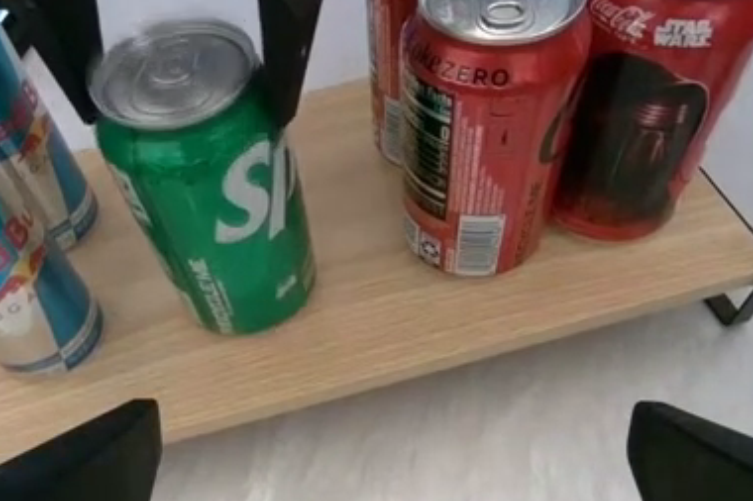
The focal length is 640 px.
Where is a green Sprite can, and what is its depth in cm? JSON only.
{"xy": [209, 177], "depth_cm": 20.1}
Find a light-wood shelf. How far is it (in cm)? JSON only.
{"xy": [468, 335], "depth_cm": 27.6}
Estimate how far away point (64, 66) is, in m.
0.194
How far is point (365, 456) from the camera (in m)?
0.301
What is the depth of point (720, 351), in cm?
30.8
